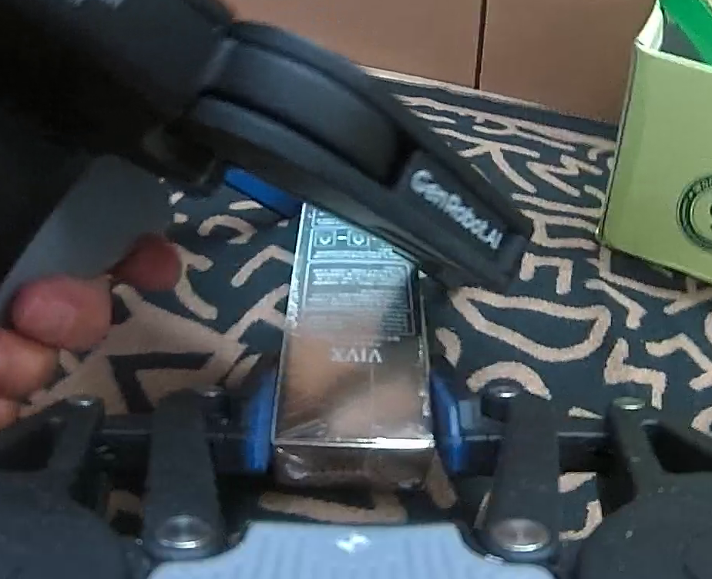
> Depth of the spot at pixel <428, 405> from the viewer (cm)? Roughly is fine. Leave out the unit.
11
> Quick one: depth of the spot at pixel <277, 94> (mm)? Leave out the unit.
83
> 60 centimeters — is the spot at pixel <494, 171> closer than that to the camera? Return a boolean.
true
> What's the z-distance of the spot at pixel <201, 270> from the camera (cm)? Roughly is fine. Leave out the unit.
21
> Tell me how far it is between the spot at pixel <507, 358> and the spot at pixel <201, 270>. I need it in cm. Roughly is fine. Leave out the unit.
11
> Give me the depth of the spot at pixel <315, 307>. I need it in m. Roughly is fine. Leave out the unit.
0.13
